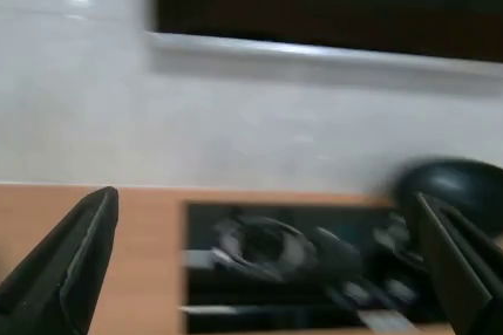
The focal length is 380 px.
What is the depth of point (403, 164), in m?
0.985
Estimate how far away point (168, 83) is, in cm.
79.5
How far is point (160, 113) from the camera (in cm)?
82.8
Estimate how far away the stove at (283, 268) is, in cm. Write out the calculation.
Actual size ~ 44.4 cm
Edge pixels: (184, 268), (412, 268)
Apparent size = 412 - 184 = 228 px
Distance = focal length * actual size / apparent size = 380 * 44.4 / 228 = 74.0 cm
